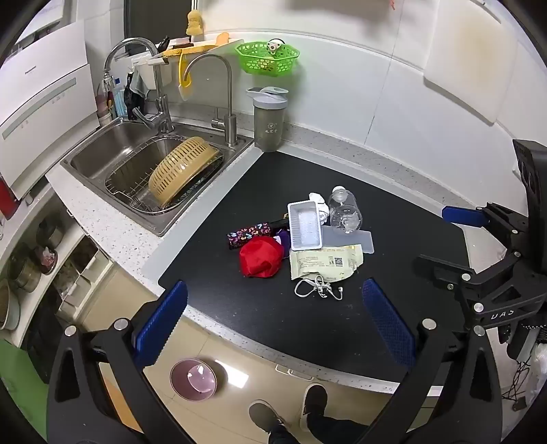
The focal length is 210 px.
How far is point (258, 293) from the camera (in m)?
0.32
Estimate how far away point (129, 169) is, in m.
0.55
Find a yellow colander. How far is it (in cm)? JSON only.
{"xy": [183, 171], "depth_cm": 40.7}
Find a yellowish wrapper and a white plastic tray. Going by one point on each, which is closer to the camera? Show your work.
Yellowish wrapper: pixel (325, 263), depth ≈ 32.8 cm
White plastic tray: pixel (304, 224), depth ≈ 36.1 cm
Compare the depths: 32.8 < 36.1
Answer: yellowish wrapper
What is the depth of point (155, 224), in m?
0.38
